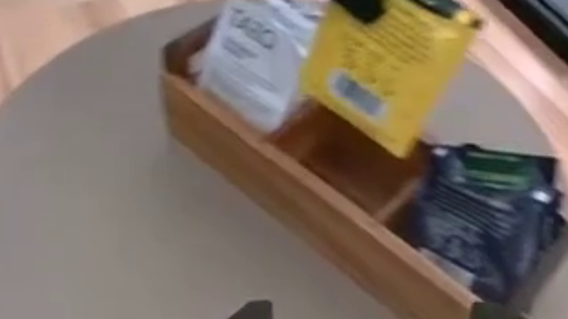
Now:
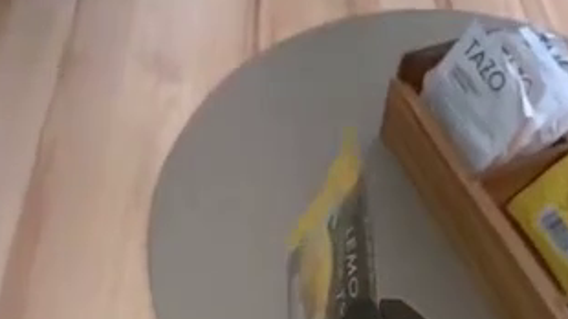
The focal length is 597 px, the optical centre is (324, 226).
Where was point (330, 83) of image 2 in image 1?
[97, 96]
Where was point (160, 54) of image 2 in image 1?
out of view
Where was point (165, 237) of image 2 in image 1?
out of view
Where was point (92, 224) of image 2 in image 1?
out of view
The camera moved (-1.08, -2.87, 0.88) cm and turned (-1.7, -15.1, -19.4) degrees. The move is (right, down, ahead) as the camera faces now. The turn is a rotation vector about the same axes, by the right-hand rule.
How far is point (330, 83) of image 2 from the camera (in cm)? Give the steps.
In image 1: (97, 96)
Lens distortion: small
Corrected for the turn = (97, 96) rotated by (1.7, 15.1, 19.4) degrees = (316, 45)
Parallax in y = 45 − 83 = -38 px
Pixels from centre = 45 − 226 = -181 px
Depth = (focal length × move down − pixels from centre × move ahead) / parallax = (597 × (-2.87) − (-181) × 0.88) / (-38) = (-1713.39 − (-159.28)) / (-38) = -1554.11 / (-38) = 40.9 cm
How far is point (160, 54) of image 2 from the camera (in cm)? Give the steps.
In image 1: out of view, so can't triangulate
Depth by eye ≈ 41.9 cm
